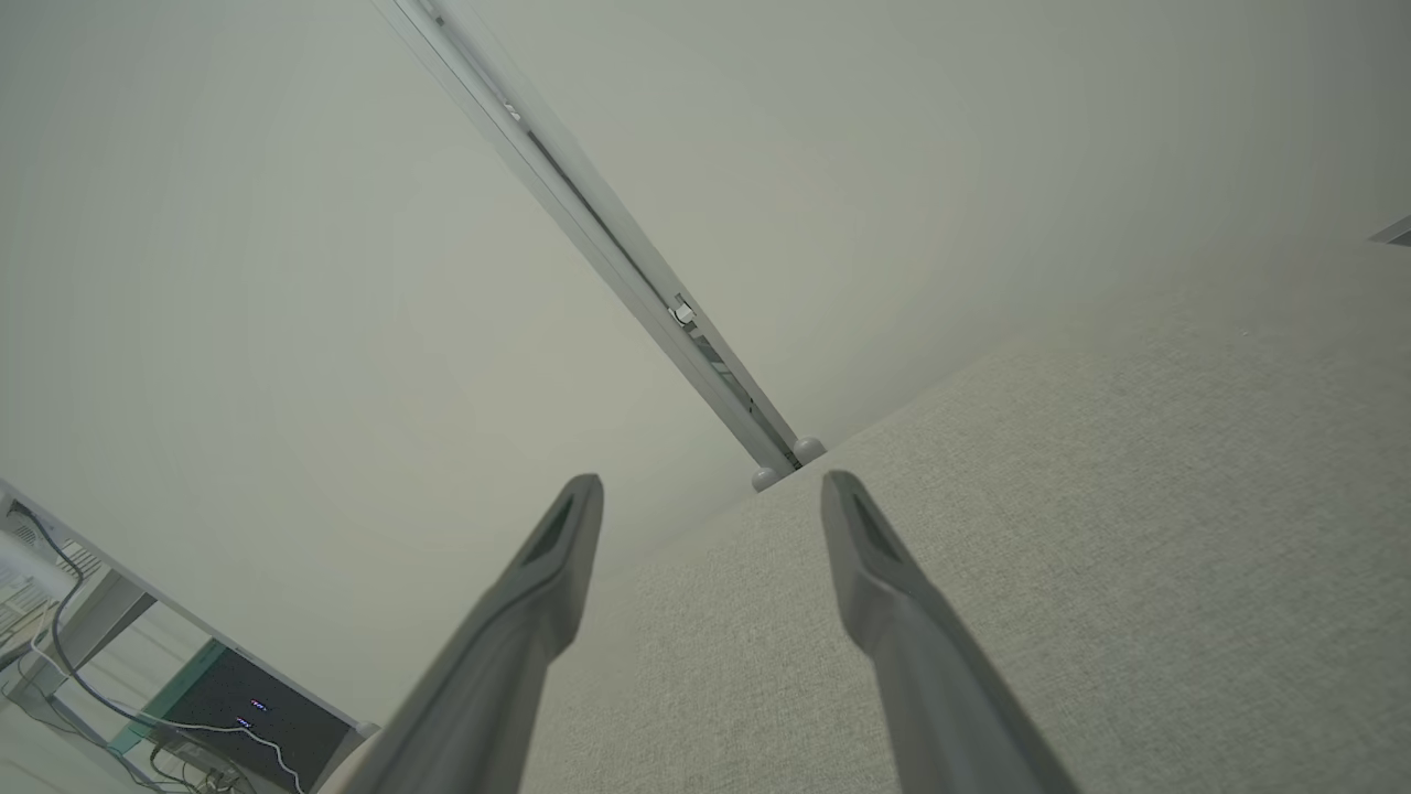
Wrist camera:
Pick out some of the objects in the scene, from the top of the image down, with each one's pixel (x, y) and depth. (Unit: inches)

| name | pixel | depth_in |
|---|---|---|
| silver aluminum profile post | [452, 43] | 21.6 |
| white partition panel | [866, 199] | 24.0 |
| white partition panel | [286, 340] | 27.6 |

